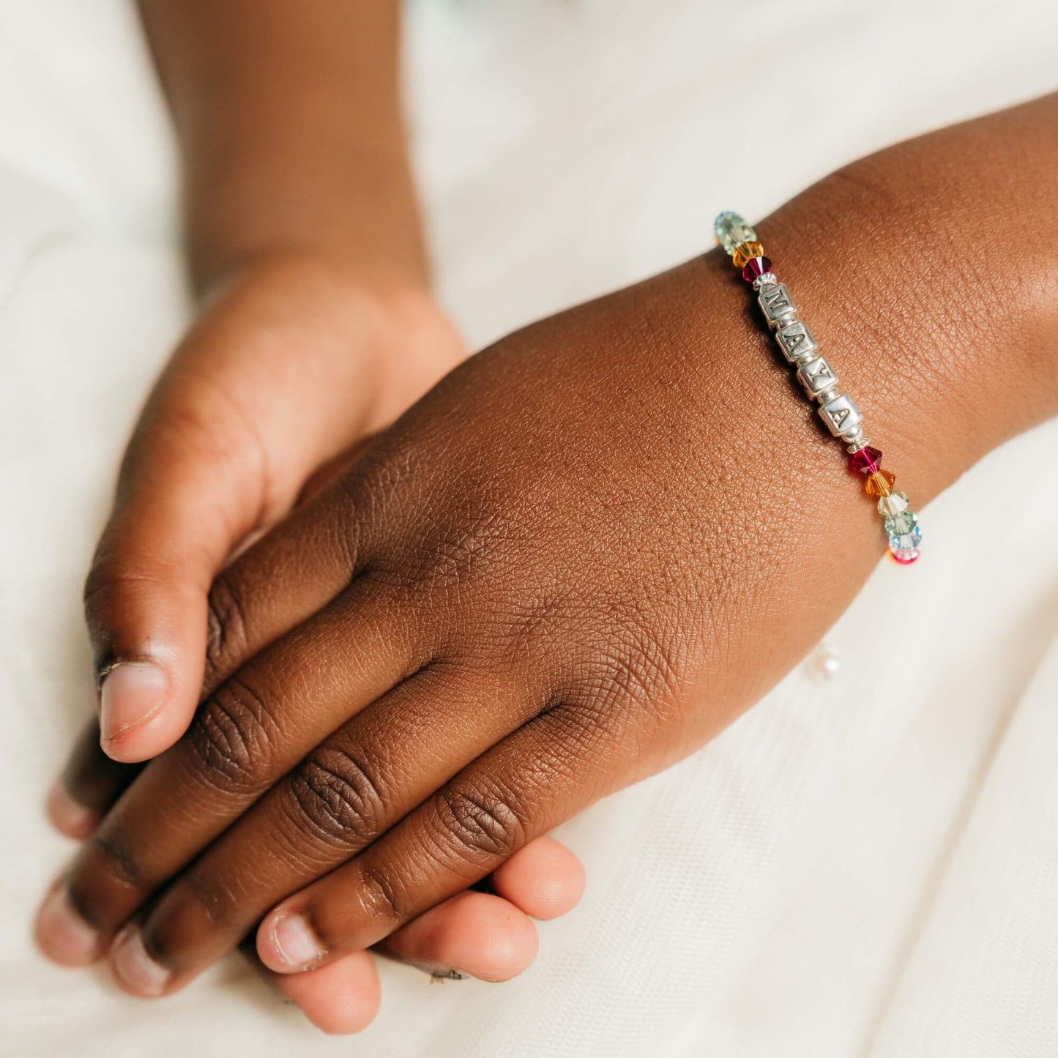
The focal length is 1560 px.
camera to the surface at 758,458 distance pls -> About 7.2in.
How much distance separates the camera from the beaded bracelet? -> About 7.1in.
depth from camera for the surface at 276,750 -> About 7.5in.
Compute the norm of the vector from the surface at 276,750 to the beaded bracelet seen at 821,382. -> About 3.1in.
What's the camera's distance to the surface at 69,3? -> About 9.7in.
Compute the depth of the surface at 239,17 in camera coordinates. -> About 10.1in.
